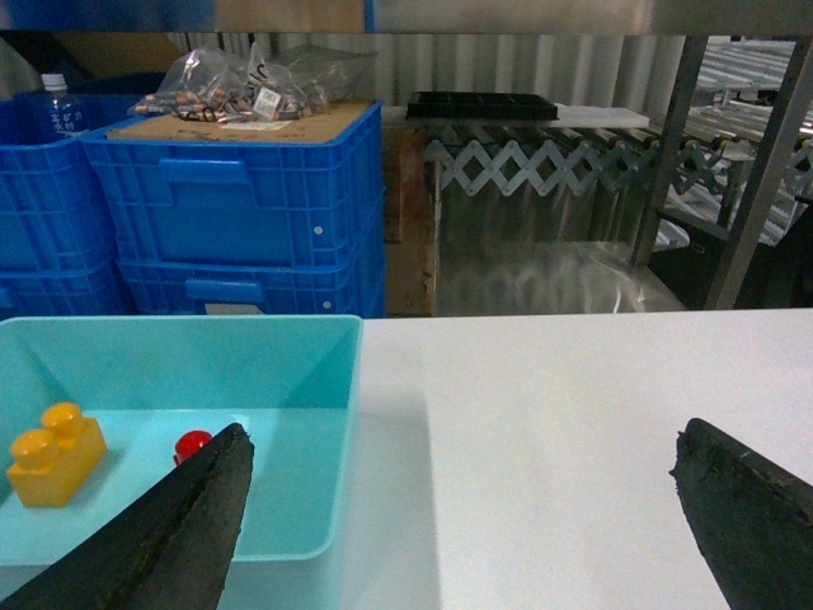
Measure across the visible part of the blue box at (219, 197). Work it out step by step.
Physical span ≈ 40.9 cm
Edge pixels: (110, 209), (381, 181)
Apparent span = √((381 − 110)² + (209 − 181)²) = 272 px
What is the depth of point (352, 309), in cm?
75.8
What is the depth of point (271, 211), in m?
0.639
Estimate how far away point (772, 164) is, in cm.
94.4
